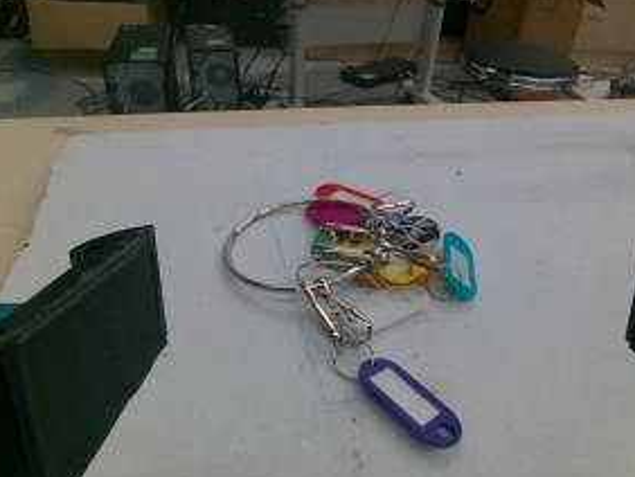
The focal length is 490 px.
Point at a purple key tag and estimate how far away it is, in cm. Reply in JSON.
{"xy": [417, 410], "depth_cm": 19.4}
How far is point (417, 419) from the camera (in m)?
0.19
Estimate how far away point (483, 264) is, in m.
0.28
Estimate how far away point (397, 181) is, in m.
0.35
